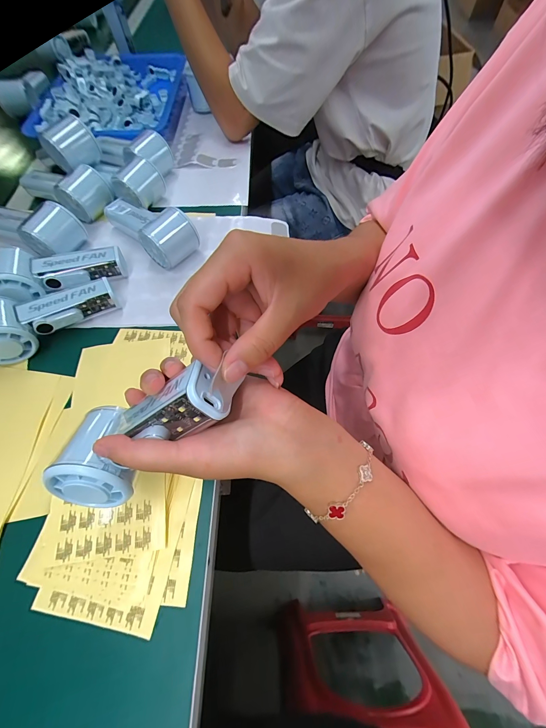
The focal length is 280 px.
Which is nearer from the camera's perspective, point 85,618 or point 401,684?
point 85,618

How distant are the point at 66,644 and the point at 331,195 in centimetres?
83.3

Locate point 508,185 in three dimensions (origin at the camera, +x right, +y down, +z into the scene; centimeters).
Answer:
(13.2, -10.0, 15.7)

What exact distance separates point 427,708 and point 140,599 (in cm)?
53.9

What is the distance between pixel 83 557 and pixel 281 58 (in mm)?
648

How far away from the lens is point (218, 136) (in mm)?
527

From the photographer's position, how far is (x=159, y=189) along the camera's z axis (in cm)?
44.7

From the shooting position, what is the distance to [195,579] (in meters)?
0.236

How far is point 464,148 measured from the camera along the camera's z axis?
187mm

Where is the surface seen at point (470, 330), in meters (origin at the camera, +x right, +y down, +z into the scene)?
(0.128, -0.022, 0.179)

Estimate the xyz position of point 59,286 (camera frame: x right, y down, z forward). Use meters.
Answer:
(-0.272, -0.098, 0.353)

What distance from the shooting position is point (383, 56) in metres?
0.439

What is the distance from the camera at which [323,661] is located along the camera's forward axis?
2.357ft

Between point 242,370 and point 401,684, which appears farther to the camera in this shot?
point 401,684

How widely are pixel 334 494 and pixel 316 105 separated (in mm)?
597

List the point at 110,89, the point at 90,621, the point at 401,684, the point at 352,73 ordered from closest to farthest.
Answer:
1. the point at 90,621
2. the point at 352,73
3. the point at 110,89
4. the point at 401,684

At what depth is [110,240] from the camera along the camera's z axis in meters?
0.419

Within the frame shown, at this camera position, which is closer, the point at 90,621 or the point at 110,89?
the point at 90,621

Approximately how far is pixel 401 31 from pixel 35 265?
61.8 centimetres

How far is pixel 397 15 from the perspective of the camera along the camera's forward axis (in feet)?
1.327

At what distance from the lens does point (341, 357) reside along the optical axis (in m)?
0.386

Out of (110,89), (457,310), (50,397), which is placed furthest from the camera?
(110,89)

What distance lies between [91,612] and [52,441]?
0.161 meters
